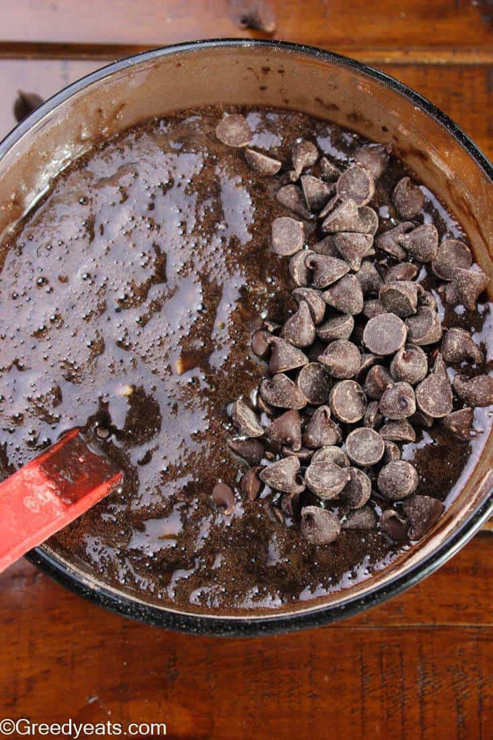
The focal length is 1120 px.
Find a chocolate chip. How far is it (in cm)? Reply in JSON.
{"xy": [435, 391], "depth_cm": 27.1}
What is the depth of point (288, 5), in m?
0.320
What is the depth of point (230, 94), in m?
0.293
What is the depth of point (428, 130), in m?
0.283
